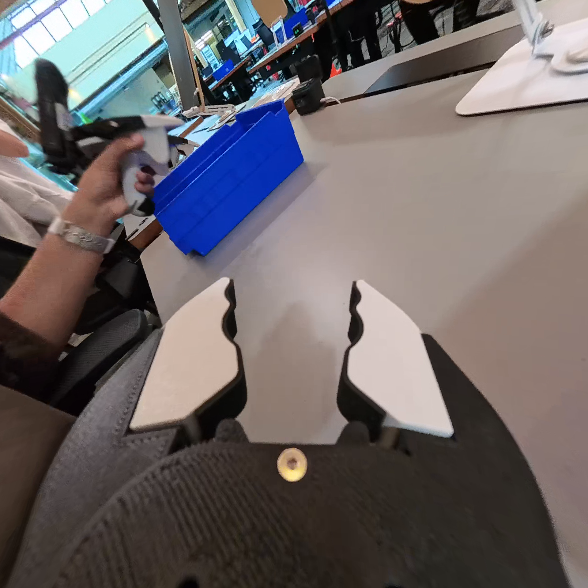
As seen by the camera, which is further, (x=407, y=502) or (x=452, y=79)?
(x=452, y=79)

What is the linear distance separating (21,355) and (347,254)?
0.471 meters

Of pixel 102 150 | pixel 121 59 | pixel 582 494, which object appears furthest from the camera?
pixel 121 59

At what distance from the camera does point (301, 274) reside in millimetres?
286

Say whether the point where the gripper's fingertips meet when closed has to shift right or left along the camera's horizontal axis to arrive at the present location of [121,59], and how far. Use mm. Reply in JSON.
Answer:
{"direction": "left", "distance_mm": 3265}

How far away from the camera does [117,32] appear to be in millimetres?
4494

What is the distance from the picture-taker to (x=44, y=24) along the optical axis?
13.442ft

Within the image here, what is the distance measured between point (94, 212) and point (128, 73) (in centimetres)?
677.2

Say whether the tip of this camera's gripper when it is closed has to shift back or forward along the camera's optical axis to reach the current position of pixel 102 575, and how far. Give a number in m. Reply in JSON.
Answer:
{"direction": "back", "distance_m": 0.108}

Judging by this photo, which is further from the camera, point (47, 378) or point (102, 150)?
point (47, 378)

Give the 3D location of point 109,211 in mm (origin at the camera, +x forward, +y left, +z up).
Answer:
(358, 268, 120)

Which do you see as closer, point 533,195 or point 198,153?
point 533,195

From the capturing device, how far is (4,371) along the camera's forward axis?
0.327m

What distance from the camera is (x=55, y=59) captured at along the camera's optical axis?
440.6cm

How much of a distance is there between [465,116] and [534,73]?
7.3 centimetres

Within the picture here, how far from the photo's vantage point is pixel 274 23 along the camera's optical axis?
2.076 metres

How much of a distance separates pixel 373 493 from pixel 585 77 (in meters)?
0.417

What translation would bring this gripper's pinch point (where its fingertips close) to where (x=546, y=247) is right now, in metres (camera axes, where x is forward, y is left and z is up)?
(0.028, -0.178, 0.026)

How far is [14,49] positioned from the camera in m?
4.090

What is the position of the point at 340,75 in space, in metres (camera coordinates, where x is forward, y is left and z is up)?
(0.698, -0.131, 0.619)

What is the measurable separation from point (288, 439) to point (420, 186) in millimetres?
285

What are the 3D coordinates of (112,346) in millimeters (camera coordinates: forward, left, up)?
(326, 239, -69)

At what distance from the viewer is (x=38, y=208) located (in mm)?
815

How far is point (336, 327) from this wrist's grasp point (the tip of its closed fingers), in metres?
0.092

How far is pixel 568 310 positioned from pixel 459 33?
60.3cm

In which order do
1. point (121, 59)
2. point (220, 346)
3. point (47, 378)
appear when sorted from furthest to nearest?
point (121, 59) → point (47, 378) → point (220, 346)

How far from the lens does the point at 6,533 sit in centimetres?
16.2
